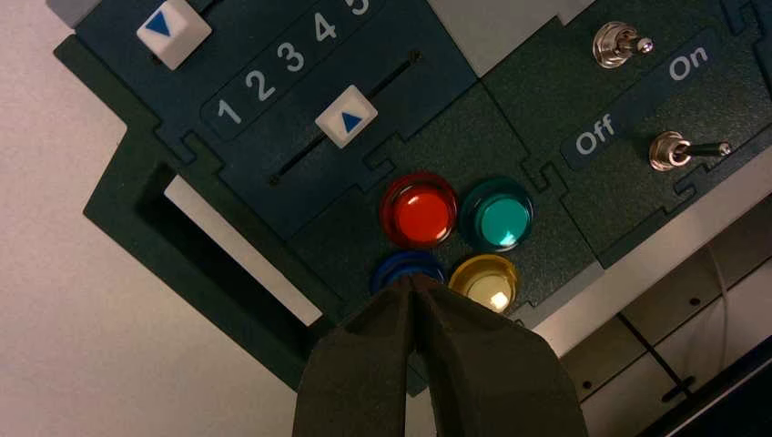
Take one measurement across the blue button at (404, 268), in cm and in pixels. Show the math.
Real size ≈ 2.8 cm
Edge pixels: (372, 274), (439, 263)
Size in pixels = √((439 - 372)² + (274 - 263)²) = 68 px
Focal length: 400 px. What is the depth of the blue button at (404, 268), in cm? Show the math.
Depth = focal length × real size / size in pixels = 400 × 2.8 / 68 = 16.5 cm
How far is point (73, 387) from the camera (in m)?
0.258
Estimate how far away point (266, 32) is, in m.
0.133
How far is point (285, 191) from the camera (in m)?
0.151
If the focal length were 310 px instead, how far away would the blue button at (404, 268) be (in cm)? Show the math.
Depth = focal length × real size / size in pixels = 310 × 2.8 / 68 = 12.8 cm
